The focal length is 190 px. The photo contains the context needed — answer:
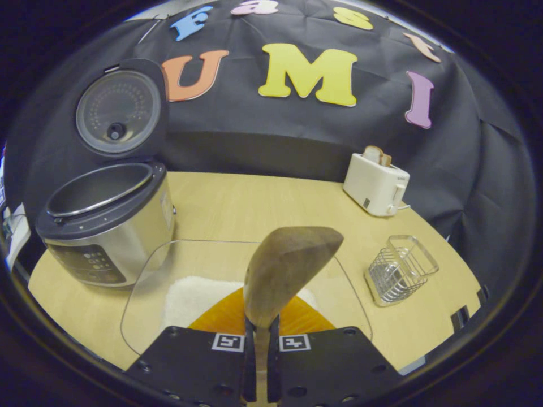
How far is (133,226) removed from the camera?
173 mm

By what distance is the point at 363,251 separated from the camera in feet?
1.206

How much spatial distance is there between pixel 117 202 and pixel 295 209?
0.431 meters

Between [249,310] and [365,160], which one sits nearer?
[249,310]

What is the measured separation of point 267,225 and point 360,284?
0.824 ft

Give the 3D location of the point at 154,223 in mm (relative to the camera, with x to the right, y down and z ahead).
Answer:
(-158, 27, 217)

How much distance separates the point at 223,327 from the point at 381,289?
27.8 cm

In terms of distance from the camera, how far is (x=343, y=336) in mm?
64

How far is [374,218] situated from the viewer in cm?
51.6

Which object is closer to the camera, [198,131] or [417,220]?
[417,220]

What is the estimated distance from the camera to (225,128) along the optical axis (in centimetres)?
66.3

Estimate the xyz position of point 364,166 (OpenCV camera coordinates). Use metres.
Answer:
(0.305, -0.144, 0.551)

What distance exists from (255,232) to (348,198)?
39.7cm

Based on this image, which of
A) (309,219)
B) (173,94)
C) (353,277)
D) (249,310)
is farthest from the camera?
(173,94)

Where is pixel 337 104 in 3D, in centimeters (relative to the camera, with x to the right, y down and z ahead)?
(24.6, -41.9, 56.9)

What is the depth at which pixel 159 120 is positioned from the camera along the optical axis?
27.0cm

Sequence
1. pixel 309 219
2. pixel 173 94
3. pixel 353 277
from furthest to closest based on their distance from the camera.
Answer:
pixel 173 94
pixel 309 219
pixel 353 277

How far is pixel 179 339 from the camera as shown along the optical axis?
0.056 m

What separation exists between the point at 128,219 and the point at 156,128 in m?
0.224

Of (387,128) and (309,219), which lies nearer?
(309,219)

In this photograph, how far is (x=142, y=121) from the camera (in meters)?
0.260

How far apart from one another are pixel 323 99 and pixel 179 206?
63.5 cm

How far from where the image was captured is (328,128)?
0.623 m
